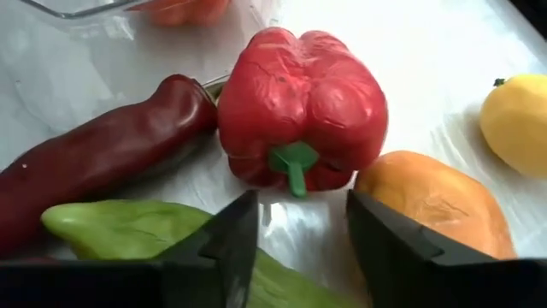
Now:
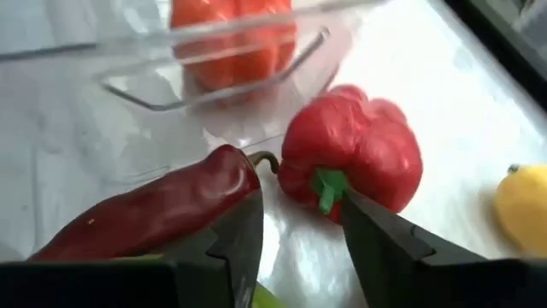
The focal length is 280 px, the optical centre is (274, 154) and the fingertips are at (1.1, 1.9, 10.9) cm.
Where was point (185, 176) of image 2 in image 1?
[130, 111]
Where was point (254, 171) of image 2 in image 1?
[211, 101]
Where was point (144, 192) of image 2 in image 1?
[84, 130]
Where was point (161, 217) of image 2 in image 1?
[104, 155]
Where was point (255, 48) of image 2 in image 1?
out of view
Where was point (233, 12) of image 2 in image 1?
out of view
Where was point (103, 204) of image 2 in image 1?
[38, 148]
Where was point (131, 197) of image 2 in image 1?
[69, 137]
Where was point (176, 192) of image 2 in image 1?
[121, 128]
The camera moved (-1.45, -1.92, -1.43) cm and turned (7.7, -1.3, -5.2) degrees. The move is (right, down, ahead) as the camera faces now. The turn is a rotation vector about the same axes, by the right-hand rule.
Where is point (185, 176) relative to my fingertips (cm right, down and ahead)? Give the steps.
Match in image 1: (130, 111)
Lens distortion: small
With the camera's turn undone = (130, 111) rotated by (-7.7, 1.3, 5.2) degrees = (143, 137)
Shift in x = 143 - 185 = -42 px
Pixels from centre = 143 - 274 = -131 px
Depth = (focal length * move right - pixels from centre * move ahead) / shift = (280 * (-1.45) - (-131) * (-1.43)) / (-42) = (-406 - 187.33) / (-42) = -593.33 / (-42) = 14.1 cm
Right of the camera = (x - centre x) * depth / focal length = (185 - 274) * 14.1 / 280 = -4.5 cm
Down from the camera = (y - centre y) * depth / focal length = (176 - 154) * 14.1 / 280 = 1.1 cm
From the fingertips = (right, down, depth) - fingertips = (-4.5, 1.1, 14.1) - (1.1, 1.9, 10.9) = (-5.6, -0.8, 3.2) cm
Is that point where the fingertips would close? no
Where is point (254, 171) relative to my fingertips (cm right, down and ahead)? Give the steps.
Match in image 1: (211, 101)
Lens distortion: small
With the camera's turn undone = (211, 101) rotated by (-7.7, 1.3, 5.2) degrees = (222, 134)
Shift in y = 134 - 171 = -37 px
Pixels from centre = 134 - 154 = -20 px
Depth = (focal length * move down - pixels from centre * move ahead) / shift = (280 * (-1.92) - (-20) * (-1.43)) / (-37) = (-537.6 - 28.6) / (-37) = -566.2 / (-37) = 15.3 cm
Right of the camera = (x - centre x) * depth / focal length = (254 - 274) * 15.3 / 280 = -1.1 cm
Down from the camera = (y - centre y) * depth / focal length = (171 - 154) * 15.3 / 280 = 0.9 cm
From the fingertips = (right, down, depth) - fingertips = (-1.1, 0.9, 15.3) - (1.1, 1.9, 10.9) = (-2.2, -1.0, 4.4) cm
Is that point where the fingertips would close? no
